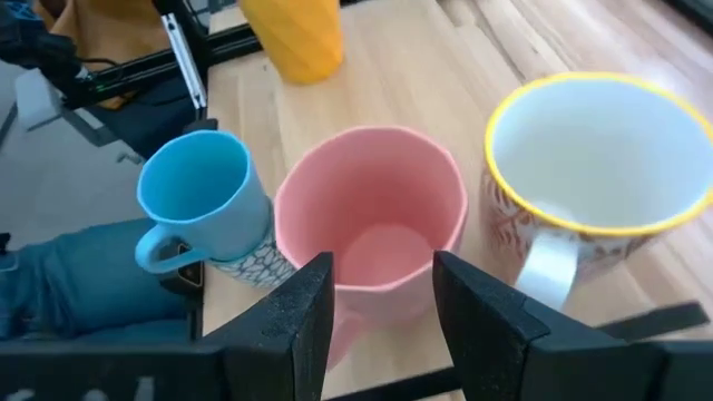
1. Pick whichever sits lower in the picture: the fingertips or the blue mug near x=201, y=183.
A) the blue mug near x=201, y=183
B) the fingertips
B
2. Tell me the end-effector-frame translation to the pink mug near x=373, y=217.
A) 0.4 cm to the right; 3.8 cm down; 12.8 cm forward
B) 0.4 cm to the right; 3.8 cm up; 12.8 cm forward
A
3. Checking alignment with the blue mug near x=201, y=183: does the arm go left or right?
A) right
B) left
B
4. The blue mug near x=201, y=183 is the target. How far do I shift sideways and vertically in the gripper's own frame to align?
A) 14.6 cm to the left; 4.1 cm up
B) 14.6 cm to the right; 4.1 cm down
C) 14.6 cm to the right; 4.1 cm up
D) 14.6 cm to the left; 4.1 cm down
D
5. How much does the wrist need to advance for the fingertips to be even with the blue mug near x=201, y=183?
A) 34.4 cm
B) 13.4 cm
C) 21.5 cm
C
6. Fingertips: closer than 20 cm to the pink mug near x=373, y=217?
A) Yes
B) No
A
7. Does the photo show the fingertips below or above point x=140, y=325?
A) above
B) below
A
